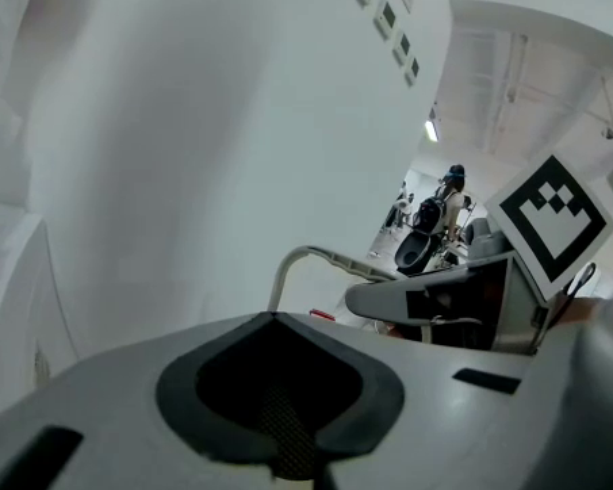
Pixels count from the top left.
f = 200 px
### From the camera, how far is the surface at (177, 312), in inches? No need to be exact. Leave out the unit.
16

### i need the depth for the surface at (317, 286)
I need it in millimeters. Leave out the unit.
934

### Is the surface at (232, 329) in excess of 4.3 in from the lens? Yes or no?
No.

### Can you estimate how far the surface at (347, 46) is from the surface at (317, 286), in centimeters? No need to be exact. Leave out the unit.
86

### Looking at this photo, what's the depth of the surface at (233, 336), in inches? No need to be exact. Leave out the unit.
3

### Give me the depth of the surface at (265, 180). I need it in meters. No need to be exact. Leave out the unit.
0.39

